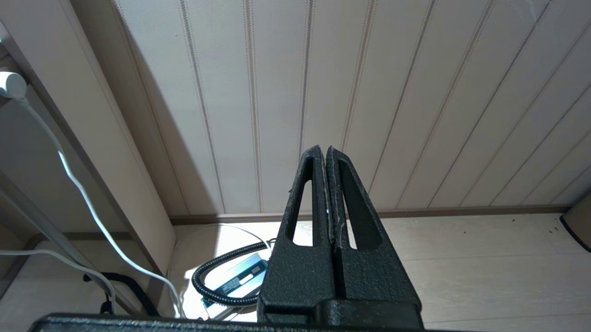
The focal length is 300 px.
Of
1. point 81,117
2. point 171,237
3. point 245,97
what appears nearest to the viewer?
point 81,117

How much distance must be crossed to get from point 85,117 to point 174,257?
56.0cm

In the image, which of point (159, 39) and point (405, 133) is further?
point (405, 133)

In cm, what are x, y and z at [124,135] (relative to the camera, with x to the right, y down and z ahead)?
(-40.8, -7.6, 70.1)

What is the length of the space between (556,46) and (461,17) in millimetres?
207

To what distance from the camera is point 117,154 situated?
66.4 centimetres

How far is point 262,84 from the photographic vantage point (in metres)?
0.68

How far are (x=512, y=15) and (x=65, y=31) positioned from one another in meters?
0.80

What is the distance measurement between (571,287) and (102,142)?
118.4 centimetres

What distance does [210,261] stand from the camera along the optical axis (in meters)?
0.91

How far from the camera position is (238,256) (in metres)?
0.94

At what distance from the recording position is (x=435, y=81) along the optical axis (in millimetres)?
650

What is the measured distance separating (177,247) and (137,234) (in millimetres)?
272

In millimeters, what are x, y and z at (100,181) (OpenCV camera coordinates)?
(-395, 28, 597)

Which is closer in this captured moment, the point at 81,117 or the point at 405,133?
the point at 81,117

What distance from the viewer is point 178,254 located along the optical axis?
0.97 m

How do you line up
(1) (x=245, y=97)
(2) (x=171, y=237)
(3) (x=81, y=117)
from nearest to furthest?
(3) (x=81, y=117)
(1) (x=245, y=97)
(2) (x=171, y=237)

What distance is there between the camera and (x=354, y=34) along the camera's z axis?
585mm

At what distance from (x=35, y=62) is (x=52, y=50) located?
2.03 inches

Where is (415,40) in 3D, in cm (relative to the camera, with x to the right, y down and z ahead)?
(23.6, -25.3, 58.7)

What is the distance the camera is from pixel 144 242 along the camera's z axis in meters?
0.77

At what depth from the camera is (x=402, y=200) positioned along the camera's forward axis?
959mm

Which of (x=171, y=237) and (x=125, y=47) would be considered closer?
(x=125, y=47)
